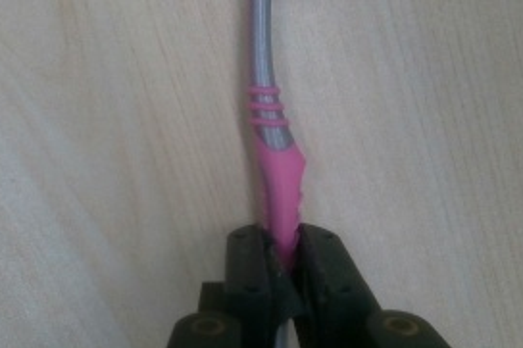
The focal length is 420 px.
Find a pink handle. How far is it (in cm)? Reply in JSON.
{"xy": [281, 162], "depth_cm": 9.2}
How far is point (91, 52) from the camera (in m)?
0.101
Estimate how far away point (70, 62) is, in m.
0.101
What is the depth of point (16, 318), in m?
0.115
